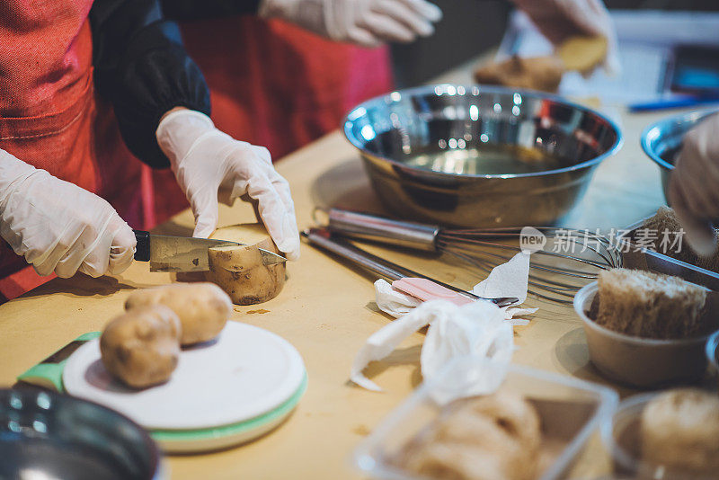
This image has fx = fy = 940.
Camera distance of the metal tongs at pixel x=384, y=264? [mm] Number only.
825
Camera distance of the knife at pixel x=185, y=252? [mm] Number only.
775
Camera distance of the crumpled tissue at pixel x=446, y=342? [mm] Number only.
693
Camera distance of the wire whisk at pixel x=496, y=246? [mm] Number only.
809
Camera distance of the stainless steel mixing bowl at pixel x=479, y=155? [mm] Number only.
1002
Camera distance of the white latex glove at pixel x=226, y=175? [mm] Number only.
841
